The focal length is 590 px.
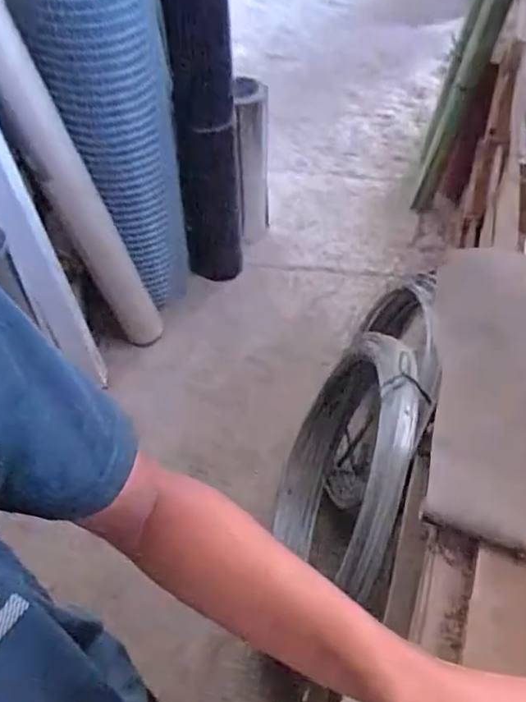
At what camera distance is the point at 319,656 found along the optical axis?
0.310 meters

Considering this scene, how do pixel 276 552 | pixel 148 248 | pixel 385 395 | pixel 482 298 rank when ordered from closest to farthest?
pixel 276 552 < pixel 482 298 < pixel 385 395 < pixel 148 248

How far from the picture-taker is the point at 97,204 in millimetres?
1649

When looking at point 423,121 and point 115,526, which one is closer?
point 115,526

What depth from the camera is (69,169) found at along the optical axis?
1553mm

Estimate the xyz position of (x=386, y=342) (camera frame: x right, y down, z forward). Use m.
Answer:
(0.251, -0.014, 1.197)

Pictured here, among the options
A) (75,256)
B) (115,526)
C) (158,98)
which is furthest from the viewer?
(75,256)

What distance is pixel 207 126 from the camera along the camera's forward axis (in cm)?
185.6

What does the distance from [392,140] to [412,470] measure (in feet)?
6.618

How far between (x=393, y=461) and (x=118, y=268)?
1.044 m

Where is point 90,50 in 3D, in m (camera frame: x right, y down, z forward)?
(-0.380, -0.661, 1.444)

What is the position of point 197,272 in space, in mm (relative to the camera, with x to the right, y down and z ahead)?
(-231, -275, 2201)

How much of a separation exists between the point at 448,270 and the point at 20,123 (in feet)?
3.906

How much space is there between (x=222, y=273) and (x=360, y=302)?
0.526 m

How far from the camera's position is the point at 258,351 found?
2.070 m

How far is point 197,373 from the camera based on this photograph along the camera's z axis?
6.893ft

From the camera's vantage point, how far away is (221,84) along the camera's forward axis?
1735mm

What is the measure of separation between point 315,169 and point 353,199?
12.03 inches

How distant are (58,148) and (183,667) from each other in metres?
1.281

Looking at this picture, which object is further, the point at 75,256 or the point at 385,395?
the point at 75,256

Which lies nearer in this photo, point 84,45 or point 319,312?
point 84,45

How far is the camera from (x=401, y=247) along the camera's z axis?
7.352 feet

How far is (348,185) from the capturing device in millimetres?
2489
